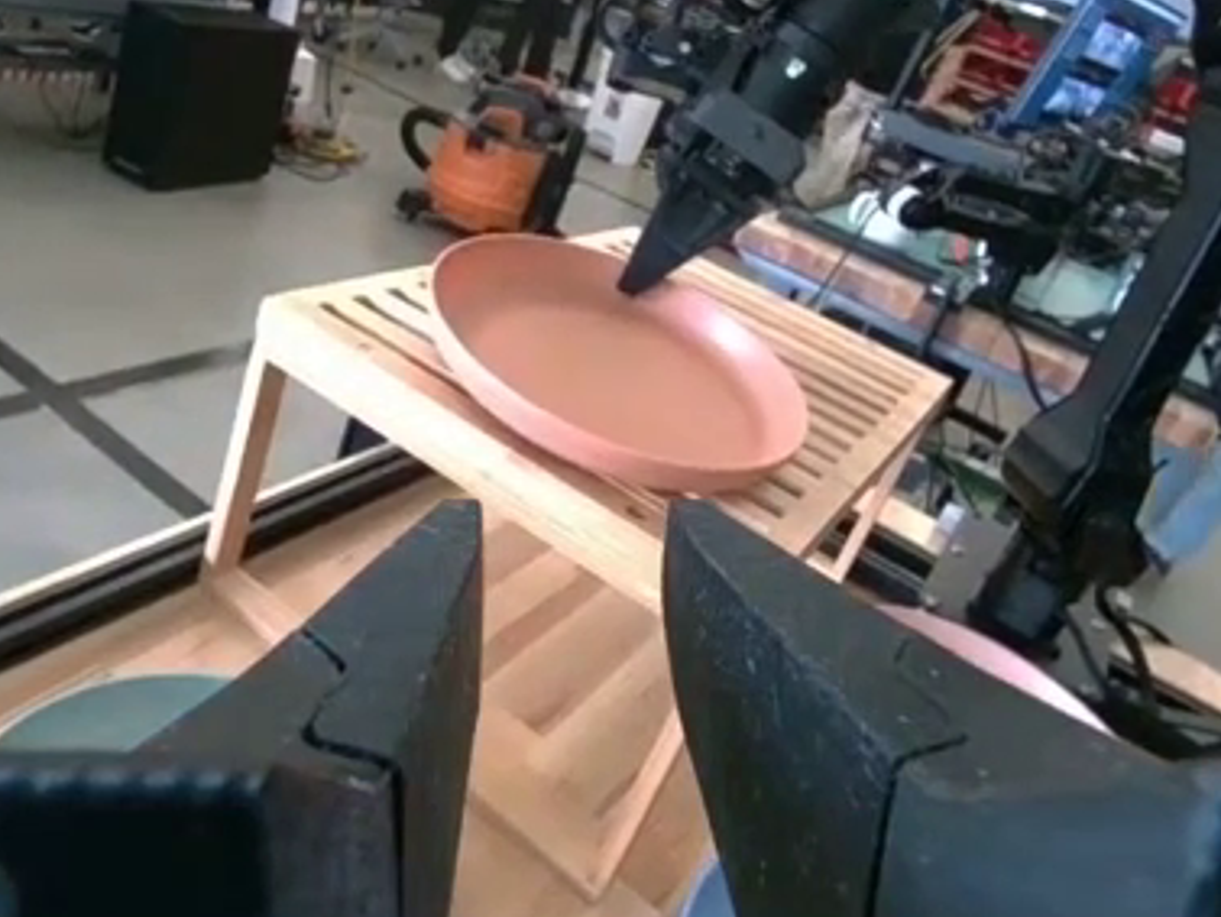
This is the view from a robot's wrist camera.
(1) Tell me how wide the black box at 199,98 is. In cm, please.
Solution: 56.6
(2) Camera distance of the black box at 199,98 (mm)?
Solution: 3428
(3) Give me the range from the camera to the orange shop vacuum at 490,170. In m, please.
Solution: 3.644
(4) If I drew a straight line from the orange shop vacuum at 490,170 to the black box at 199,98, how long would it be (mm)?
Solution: 998
